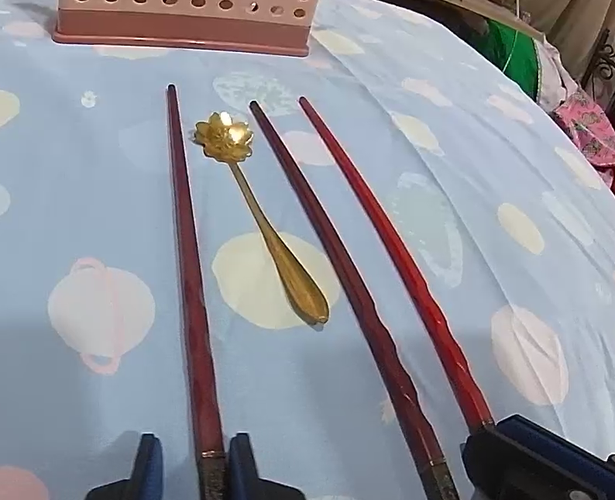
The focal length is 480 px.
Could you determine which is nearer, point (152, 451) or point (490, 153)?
point (152, 451)

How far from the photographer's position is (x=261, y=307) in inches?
6.29

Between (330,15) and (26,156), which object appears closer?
(26,156)

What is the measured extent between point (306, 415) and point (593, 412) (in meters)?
0.141

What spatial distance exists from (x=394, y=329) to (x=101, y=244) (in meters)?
0.111

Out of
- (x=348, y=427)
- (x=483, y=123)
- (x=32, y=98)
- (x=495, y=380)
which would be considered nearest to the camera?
(x=348, y=427)

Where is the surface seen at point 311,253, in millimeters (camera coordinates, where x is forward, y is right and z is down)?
(186, 2, 1)

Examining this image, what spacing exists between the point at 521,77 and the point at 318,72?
862 millimetres

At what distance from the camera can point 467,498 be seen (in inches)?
5.20

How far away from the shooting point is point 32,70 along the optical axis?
0.234 m

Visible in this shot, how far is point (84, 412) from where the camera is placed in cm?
11.5

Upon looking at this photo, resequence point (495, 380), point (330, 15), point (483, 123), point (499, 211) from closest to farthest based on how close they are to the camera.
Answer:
point (495, 380), point (499, 211), point (483, 123), point (330, 15)

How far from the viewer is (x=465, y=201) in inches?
9.96

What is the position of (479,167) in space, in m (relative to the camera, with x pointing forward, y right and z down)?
(0.291, 0.112, -0.055)

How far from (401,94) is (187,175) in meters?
0.201

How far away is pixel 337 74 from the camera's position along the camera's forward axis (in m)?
0.326

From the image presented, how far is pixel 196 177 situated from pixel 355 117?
0.406 ft

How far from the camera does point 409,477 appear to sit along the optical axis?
13.2 cm

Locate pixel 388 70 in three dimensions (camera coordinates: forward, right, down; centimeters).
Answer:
(36.6, 7.1, -14.5)

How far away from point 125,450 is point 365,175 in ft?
0.569

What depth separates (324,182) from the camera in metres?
0.223

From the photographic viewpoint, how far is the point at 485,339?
0.605 ft

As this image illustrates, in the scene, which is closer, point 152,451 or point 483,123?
point 152,451
